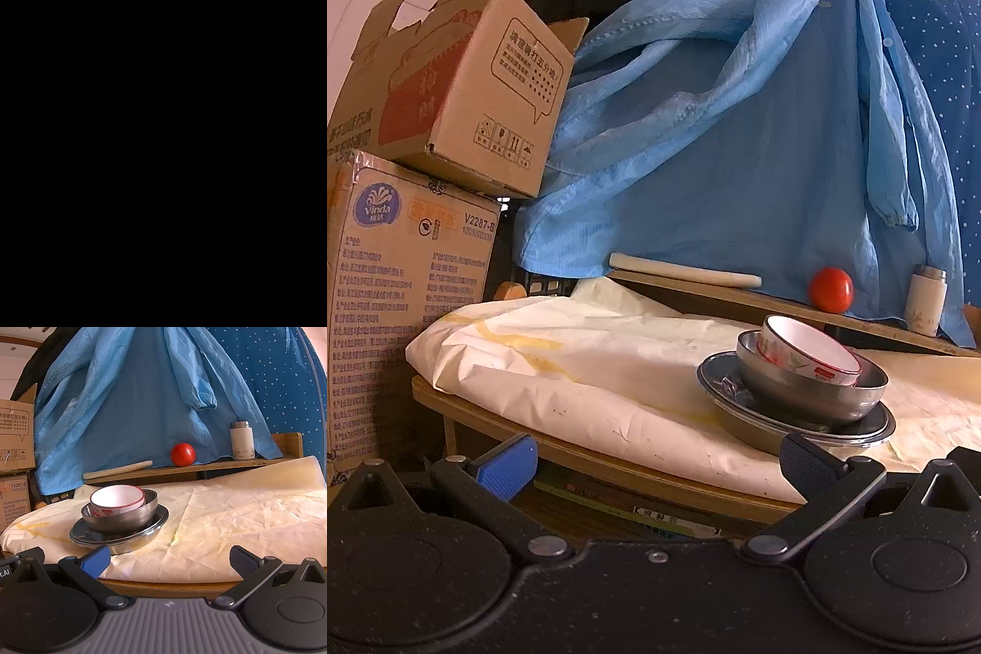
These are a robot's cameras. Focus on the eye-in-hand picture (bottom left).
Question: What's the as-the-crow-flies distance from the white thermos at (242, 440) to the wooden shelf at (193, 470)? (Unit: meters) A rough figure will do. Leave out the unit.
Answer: 0.16

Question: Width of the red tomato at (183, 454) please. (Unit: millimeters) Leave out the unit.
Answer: 73

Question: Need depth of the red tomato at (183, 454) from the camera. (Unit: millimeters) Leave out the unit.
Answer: 495

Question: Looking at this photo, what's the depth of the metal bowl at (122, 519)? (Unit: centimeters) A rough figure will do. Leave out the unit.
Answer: 24

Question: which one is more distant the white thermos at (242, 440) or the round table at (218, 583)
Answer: white thermos

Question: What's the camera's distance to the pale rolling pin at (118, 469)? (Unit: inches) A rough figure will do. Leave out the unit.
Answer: 22

